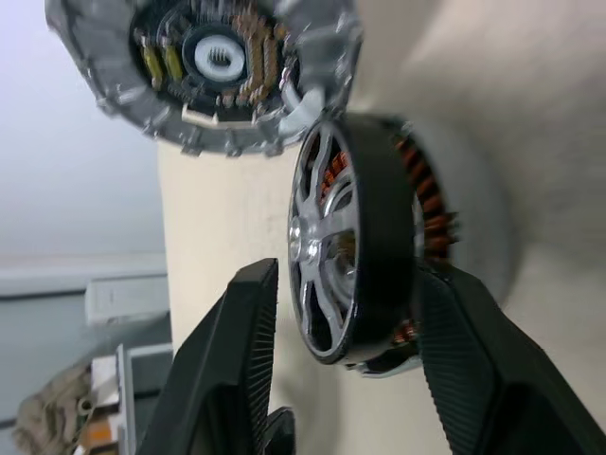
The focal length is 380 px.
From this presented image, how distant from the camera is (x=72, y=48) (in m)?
0.112

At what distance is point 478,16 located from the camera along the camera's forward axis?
123 mm

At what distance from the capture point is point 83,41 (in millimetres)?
111

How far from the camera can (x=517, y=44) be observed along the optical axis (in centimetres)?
11.1

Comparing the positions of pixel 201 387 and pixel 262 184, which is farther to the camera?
pixel 262 184

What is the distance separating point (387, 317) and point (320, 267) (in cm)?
3.1

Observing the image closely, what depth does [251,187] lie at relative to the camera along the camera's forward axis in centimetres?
30.9

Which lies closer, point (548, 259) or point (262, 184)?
point (548, 259)

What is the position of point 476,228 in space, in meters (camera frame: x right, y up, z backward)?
(0.051, 0.000, -0.108)

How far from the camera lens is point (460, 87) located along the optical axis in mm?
129

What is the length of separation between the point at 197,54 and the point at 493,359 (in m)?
0.120

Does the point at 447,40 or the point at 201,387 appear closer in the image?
the point at 201,387

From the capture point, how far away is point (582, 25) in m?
0.096

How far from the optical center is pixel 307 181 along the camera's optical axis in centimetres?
12.6

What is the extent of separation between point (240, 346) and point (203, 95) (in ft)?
0.340

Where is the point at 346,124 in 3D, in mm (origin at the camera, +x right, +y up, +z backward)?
(12, 28, -100)

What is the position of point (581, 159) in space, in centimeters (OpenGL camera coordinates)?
(7.2, 1.8, -9.6)

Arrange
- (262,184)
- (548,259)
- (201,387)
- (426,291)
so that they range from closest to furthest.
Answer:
(201,387) < (426,291) < (548,259) < (262,184)

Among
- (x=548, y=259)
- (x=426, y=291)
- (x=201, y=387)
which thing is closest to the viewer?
(x=201, y=387)

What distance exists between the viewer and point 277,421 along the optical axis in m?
0.203

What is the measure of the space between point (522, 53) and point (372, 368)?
0.349ft

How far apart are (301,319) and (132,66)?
101mm
